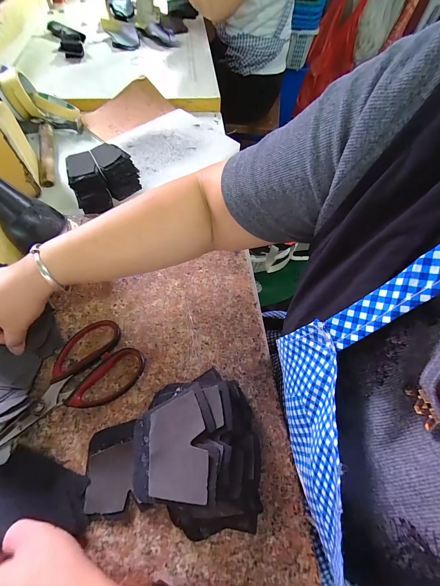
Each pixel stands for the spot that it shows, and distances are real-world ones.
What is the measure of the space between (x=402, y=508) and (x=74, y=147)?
74.4 centimetres

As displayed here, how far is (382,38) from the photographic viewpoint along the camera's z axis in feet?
4.38

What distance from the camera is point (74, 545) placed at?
20.8 centimetres

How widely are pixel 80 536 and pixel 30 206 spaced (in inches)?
14.09

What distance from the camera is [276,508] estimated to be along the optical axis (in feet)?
0.91

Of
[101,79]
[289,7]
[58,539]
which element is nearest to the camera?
[58,539]

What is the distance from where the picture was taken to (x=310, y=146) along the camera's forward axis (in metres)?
0.20

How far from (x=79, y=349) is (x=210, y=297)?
7.24 inches

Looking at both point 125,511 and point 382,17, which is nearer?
point 125,511

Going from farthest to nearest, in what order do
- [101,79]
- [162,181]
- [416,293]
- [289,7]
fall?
1. [289,7]
2. [101,79]
3. [162,181]
4. [416,293]

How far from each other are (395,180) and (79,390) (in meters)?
0.35

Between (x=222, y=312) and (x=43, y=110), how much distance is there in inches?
23.58

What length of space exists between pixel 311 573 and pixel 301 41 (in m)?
1.70

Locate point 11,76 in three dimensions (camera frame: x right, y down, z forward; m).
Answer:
(-0.408, -0.424, 0.527)

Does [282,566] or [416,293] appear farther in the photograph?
[282,566]

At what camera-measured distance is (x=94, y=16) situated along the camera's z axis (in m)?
0.82

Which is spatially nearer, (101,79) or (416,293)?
(416,293)

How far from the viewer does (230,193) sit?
0.27 m

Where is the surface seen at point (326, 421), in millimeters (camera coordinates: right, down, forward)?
(69, 84, 176)

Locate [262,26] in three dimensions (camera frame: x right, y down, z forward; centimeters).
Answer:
(13.8, -85.7, 86.5)

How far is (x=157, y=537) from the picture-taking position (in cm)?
25.9

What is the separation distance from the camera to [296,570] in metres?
0.25

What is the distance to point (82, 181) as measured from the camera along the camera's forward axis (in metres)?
0.43
